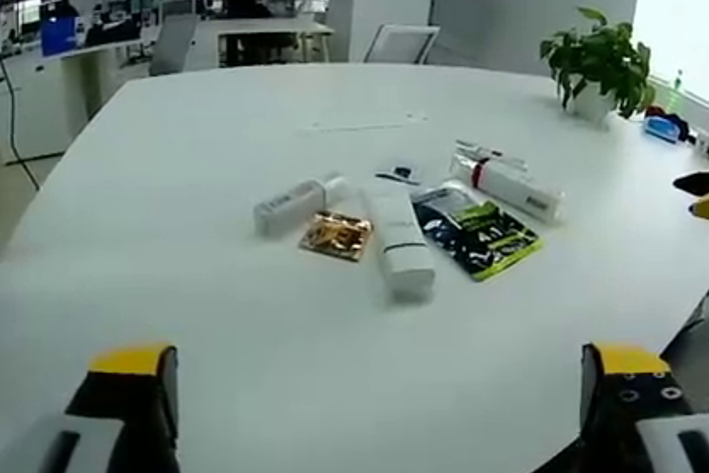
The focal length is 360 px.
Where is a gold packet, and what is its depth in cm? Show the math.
Position in the image: (337, 233)
Edges: (309, 227), (365, 243)
Size in the image = √((365 - 309)² + (243 - 227)²) = 58 px
True size ≈ 6.2 cm
Depth = focal length · true size / size in the image = 360 · 6.2 / 58 = 38.5 cm
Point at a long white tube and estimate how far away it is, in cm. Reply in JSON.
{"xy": [400, 240], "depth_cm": 32.9}
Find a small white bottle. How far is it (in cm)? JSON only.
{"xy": [293, 205], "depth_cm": 37.1}
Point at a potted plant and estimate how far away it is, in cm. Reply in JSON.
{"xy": [599, 60], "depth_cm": 82.8}
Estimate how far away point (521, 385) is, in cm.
22.9
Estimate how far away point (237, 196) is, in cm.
41.7
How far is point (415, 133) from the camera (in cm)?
65.8
